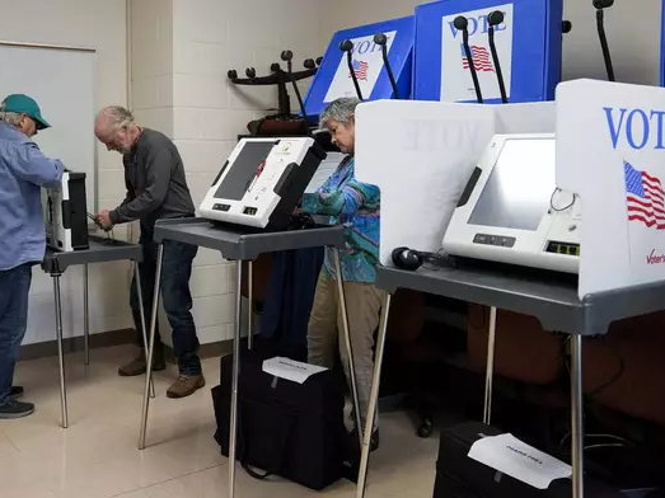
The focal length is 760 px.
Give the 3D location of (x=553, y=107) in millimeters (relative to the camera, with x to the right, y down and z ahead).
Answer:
(620, -397, 2114)

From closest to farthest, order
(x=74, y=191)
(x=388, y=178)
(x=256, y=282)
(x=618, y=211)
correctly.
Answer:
(x=618, y=211)
(x=388, y=178)
(x=74, y=191)
(x=256, y=282)

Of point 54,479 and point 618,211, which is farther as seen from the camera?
point 54,479

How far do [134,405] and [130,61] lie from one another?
1988mm

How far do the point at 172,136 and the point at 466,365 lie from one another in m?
1.95

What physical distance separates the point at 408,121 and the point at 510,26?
3.03ft

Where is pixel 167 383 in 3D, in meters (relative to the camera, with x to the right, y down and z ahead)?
(-0.83, 0.68, 3.86)

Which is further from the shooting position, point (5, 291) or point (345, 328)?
point (5, 291)

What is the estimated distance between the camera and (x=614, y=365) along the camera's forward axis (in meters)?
2.08

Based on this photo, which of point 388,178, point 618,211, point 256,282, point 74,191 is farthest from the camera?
point 256,282

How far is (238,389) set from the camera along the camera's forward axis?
8.78 ft

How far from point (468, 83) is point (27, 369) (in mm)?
2772

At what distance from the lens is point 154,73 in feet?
13.6

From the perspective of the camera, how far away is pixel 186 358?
3.72 m

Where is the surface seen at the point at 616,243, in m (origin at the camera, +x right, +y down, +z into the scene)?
(0.59, -0.01, 1.56)

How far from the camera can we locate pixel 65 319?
14.3 feet

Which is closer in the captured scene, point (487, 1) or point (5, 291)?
point (487, 1)

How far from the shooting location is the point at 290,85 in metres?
4.53

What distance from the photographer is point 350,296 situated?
2.88 metres

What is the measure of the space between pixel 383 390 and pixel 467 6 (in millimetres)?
1689

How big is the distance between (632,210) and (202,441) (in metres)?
2.08

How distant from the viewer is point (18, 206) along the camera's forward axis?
10.6 feet

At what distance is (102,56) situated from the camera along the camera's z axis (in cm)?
428
